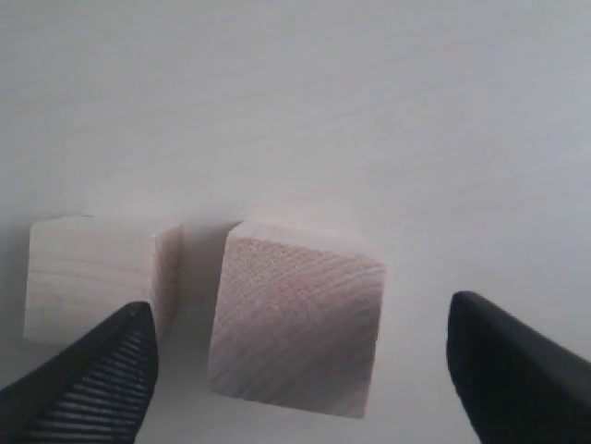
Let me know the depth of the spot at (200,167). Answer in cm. ~18.5 centimeters
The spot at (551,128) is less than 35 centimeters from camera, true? yes
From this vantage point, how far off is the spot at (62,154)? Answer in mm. ~185 millimeters
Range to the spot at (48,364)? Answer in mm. ~87 millimeters
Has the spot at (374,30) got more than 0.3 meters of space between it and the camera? no
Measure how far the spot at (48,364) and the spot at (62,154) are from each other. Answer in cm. ~12.0 centimeters
